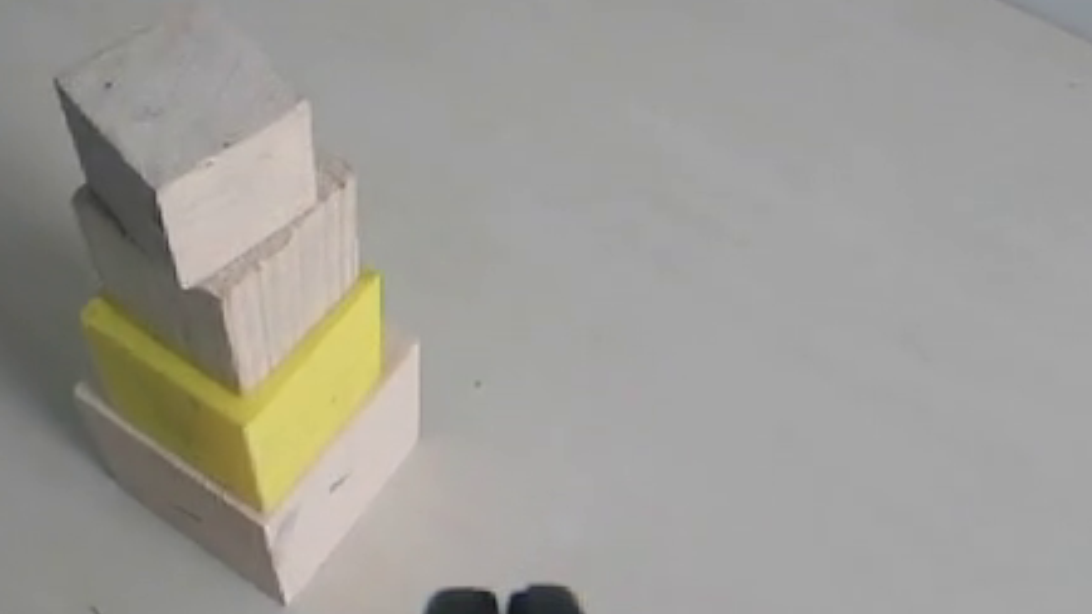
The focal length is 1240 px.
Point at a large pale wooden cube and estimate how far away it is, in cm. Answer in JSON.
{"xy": [192, 134], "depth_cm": 26.3}
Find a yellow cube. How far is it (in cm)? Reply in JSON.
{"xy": [252, 441], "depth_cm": 33.7}
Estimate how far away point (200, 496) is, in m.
0.40
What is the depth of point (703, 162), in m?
0.56
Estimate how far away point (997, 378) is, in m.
0.51
